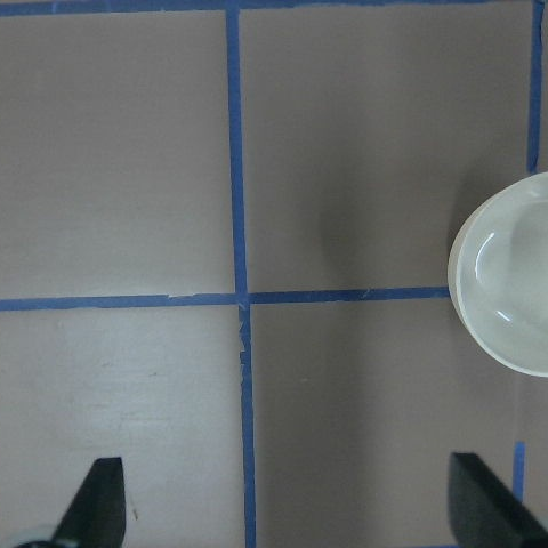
The approach-axis offset between the TCP and the bowl at [526, 257] is twenty-nine centimetres.
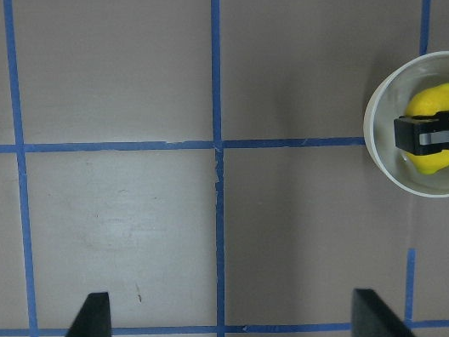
The approach-axis offset between the TCP and the bowl at [436, 68] is thirty centimetres.
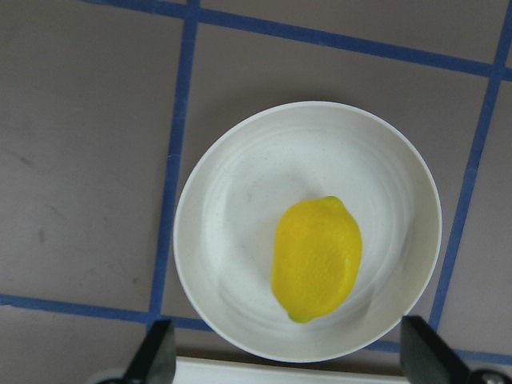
The approach-axis offset between the TCP and the lemon at [318, 243] is eight centimetres.
